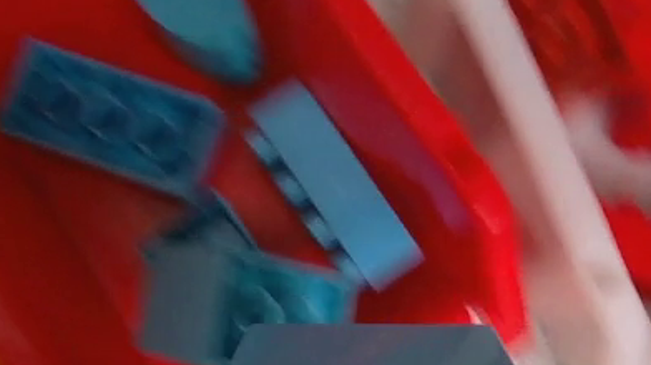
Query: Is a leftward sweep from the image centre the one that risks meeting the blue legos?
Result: yes
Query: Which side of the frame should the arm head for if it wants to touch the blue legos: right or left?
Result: left
